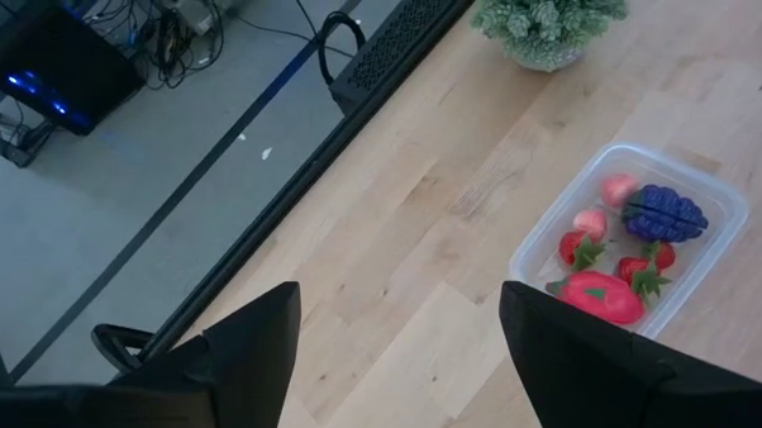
Input: Which way must you shift to be aligned with the strawberry seen at <581, 248>: left or right?
Output: Right.
Input: Does the TCP fall short of the pink fruit seen at <620, 184> after 0.1 m along its heading?
Output: Yes.
Input: Do we move right or left to line up with the pink fruit seen at <620, 184>?
Output: Right.
Input: How far should I advance the hand so its fingertips are level with the strawberry seen at <581, 248>?
Output: 0.242 m.
